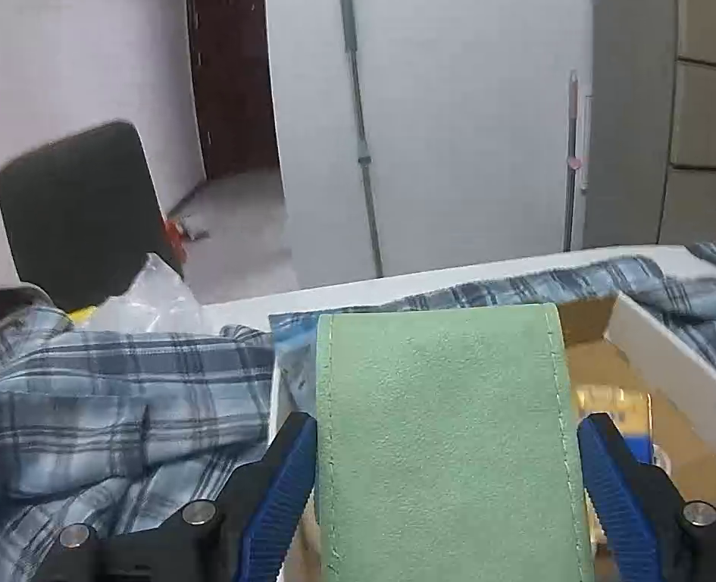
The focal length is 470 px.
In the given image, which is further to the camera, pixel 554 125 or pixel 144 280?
pixel 554 125

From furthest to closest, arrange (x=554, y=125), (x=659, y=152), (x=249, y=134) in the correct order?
1. (x=249, y=134)
2. (x=554, y=125)
3. (x=659, y=152)

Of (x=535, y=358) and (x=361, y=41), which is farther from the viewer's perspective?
(x=361, y=41)

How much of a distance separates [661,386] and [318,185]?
1.212m

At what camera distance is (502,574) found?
3.77 inches

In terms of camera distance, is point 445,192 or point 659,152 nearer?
point 659,152

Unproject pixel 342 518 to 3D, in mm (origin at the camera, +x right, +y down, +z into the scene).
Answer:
(-6, 56, 107)

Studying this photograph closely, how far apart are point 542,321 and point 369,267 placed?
1355mm

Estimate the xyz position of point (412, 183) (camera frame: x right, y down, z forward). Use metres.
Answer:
(0.156, -0.317, 1.347)

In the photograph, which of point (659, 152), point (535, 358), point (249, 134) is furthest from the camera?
point (249, 134)

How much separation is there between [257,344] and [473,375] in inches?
8.73

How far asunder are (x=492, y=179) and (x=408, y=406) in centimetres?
132.8

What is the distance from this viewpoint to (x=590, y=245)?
1346 millimetres

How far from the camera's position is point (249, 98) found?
11.928 ft

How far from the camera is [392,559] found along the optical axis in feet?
0.328

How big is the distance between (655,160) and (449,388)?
1075 mm

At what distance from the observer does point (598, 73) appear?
3.653ft

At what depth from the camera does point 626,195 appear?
1076 millimetres

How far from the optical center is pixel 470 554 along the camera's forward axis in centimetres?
9.9

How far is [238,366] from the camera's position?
301 mm

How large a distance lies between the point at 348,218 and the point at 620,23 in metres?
0.966

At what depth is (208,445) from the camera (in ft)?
0.833

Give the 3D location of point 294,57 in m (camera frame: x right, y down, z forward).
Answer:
(-0.202, -0.647, 1.184)
